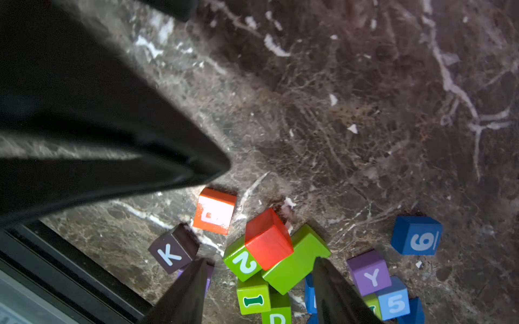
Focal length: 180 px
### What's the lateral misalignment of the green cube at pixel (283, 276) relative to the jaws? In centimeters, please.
Measured sideways from the fingers, the position of the green cube at pixel (283, 276) is 2.3 centimetres to the right.

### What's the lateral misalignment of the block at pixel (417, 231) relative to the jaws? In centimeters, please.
Measured sideways from the fingers, the position of the block at pixel (417, 231) is 13.6 centimetres to the right.

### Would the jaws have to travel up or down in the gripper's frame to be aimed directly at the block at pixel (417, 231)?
For pointing at the block at pixel (417, 231), the required vertical shift in the gripper frame is down.

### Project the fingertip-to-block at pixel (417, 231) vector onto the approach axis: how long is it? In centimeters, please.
The along-axis distance from the fingertips to the block at pixel (417, 231) works out to 5.4 centimetres.

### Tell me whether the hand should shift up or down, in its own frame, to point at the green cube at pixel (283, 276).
In the gripper's frame, pointing straight at the green cube at pixel (283, 276) requires the gripper to move down.

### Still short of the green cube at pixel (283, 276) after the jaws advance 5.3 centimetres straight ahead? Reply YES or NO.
NO.

